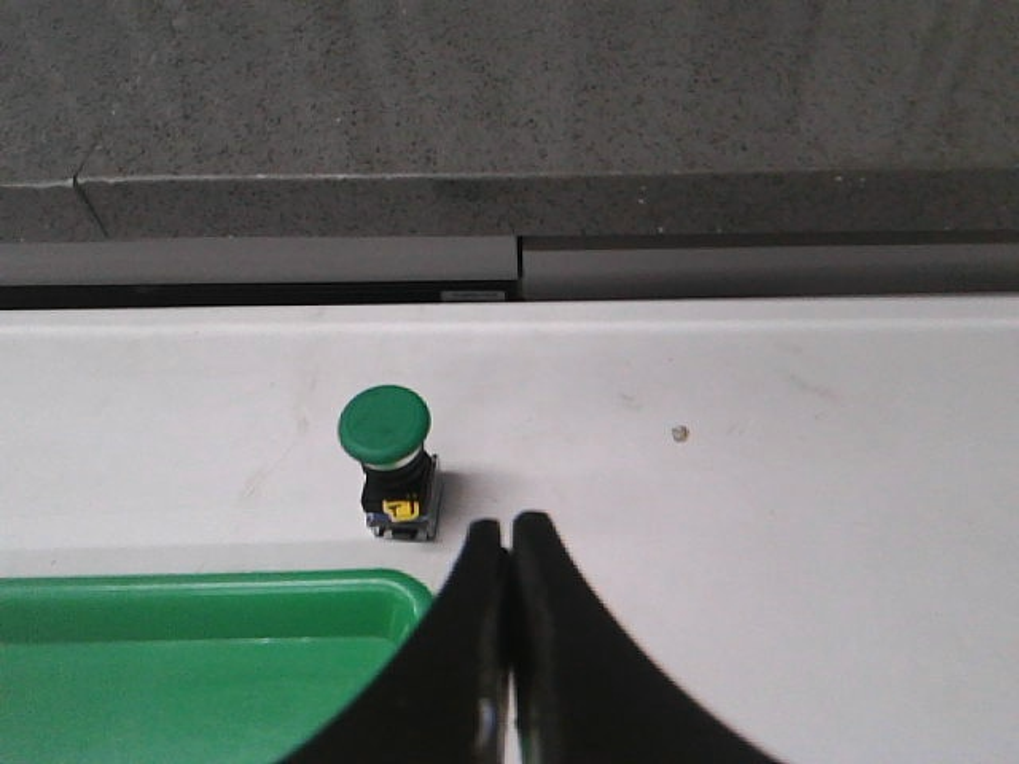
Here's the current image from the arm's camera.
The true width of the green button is 0.037 m.
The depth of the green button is 0.322 m.
